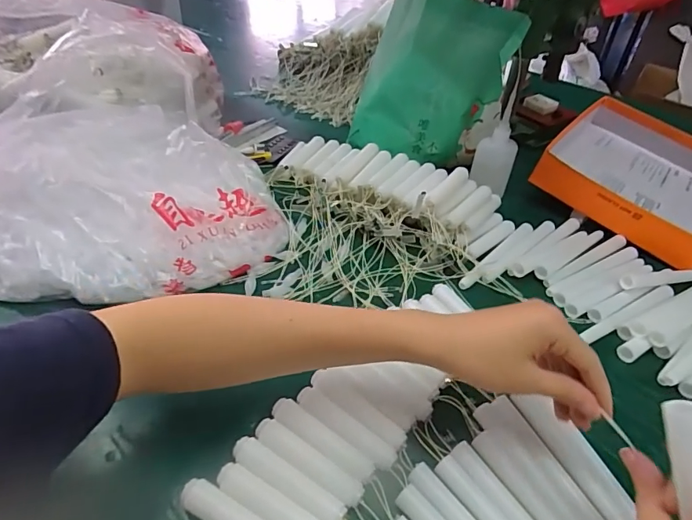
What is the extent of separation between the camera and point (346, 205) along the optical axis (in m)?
0.570

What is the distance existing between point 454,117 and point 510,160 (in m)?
0.094

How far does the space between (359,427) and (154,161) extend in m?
0.352

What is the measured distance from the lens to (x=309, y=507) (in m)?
0.309

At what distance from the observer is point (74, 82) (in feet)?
2.076

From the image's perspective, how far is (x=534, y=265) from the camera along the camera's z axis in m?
0.506

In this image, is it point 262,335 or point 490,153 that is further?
point 490,153

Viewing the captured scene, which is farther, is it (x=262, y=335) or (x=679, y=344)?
(x=679, y=344)

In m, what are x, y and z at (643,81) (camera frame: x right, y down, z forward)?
(1.334, -0.803, 1.967)

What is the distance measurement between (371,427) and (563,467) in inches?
5.75

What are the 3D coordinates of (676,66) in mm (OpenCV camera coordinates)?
(1403, -822, 1848)

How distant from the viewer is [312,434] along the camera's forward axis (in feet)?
1.147

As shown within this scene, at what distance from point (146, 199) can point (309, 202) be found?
0.638 ft

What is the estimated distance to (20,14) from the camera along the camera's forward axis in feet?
2.292

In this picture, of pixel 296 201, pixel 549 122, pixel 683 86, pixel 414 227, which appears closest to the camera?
pixel 414 227

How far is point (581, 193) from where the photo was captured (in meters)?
0.559

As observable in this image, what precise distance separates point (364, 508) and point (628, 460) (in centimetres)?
17.1

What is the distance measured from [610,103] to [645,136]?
0.079m

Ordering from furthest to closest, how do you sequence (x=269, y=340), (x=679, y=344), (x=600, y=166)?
1. (x=600, y=166)
2. (x=679, y=344)
3. (x=269, y=340)

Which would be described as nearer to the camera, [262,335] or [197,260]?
[262,335]

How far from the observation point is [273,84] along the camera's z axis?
3.104 feet

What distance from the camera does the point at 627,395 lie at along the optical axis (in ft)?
1.359

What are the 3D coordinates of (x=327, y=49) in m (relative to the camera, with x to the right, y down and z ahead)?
(-0.036, -0.423, 0.923)
